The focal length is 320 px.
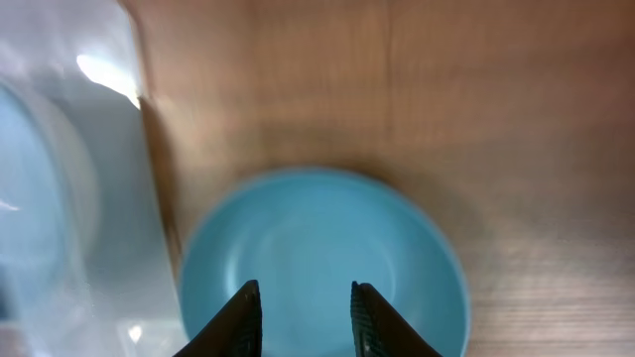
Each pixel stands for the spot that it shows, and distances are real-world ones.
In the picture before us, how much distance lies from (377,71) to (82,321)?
35.5 cm

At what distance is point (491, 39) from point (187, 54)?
8.96 inches

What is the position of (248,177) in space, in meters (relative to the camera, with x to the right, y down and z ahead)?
(-0.054, 0.000, 0.263)

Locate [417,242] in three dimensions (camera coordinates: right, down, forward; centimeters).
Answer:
(7.7, 4.9, 24.2)

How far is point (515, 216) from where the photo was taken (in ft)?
0.776

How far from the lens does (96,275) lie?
11.77 inches

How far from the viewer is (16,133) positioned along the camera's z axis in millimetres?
285

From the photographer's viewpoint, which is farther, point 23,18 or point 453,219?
point 23,18

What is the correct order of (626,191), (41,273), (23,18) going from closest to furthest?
(626,191) → (23,18) → (41,273)

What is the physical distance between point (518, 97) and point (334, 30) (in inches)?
5.48

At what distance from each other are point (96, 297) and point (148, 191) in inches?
4.82

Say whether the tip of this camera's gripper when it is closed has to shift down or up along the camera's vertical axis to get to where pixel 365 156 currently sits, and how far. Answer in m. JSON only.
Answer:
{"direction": "up", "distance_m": 0.051}

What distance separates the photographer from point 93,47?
0.265m

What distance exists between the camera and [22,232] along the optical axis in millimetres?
302

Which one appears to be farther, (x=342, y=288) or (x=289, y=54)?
(x=342, y=288)

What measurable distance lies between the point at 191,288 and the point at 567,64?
31.4 centimetres

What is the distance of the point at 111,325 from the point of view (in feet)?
1.001

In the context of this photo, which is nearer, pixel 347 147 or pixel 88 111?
pixel 347 147

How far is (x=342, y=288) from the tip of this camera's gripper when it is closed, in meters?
0.181

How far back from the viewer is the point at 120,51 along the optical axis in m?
0.263

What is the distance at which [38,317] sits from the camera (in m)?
0.316

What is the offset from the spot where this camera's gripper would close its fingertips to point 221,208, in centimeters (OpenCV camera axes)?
(-6.7, -1.2, 13.8)

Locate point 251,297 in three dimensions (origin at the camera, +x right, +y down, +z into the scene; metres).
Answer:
(-0.016, 0.030, 0.079)

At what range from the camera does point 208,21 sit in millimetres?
249

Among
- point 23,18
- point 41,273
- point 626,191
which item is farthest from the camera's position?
point 41,273

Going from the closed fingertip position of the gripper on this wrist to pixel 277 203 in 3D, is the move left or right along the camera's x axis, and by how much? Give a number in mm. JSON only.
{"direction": "left", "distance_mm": 30}

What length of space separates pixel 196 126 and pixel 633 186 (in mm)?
325
